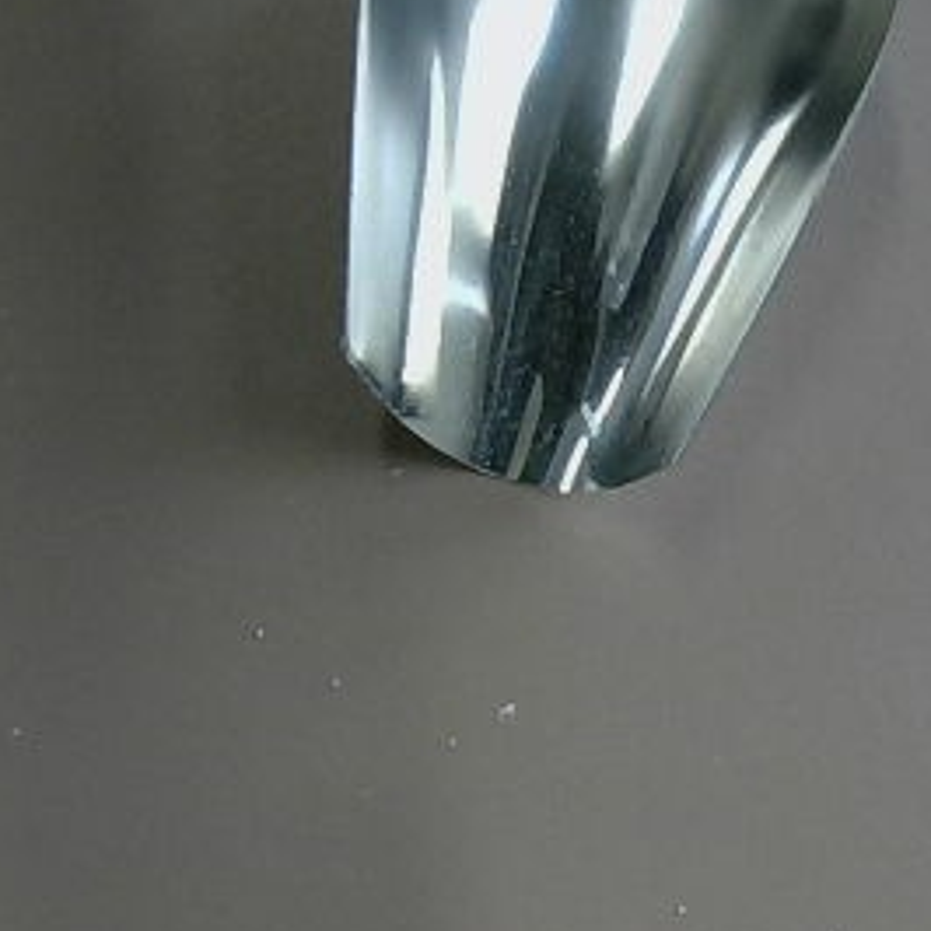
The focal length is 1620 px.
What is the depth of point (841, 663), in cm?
33.5
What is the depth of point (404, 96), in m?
0.302
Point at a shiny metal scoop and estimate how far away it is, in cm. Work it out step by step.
Position in the image: (628, 5)
Endpoints: (358, 130), (834, 154)
Size in the image = √((834 - 358)² + (154 - 130)²) = 477 px
Real size ≈ 8.9 cm
Distance from the camera = focal length × real size / size in the image = 1620 × 8.9 / 477 = 30.2 cm
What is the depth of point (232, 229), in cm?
33.3
